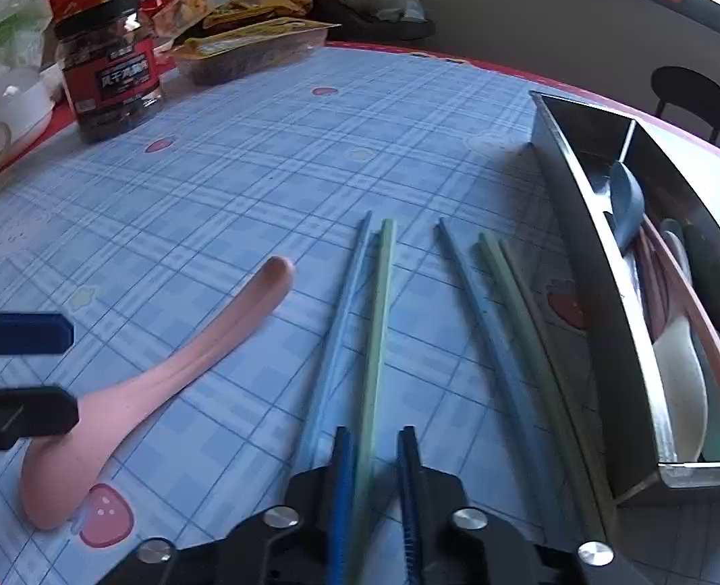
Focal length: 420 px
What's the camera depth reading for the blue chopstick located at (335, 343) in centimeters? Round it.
16 centimeters
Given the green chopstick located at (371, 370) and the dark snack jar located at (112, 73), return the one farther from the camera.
the dark snack jar
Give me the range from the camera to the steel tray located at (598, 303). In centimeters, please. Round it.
15 centimeters
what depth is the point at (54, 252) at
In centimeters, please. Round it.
21 centimeters
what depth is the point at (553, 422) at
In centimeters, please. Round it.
13 centimeters
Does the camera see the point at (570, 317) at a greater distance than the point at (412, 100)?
no
